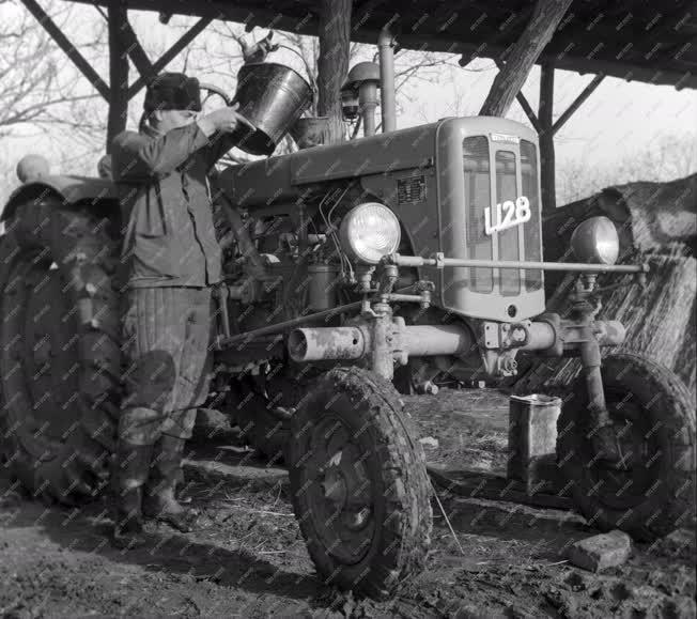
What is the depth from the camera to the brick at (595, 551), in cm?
303.3
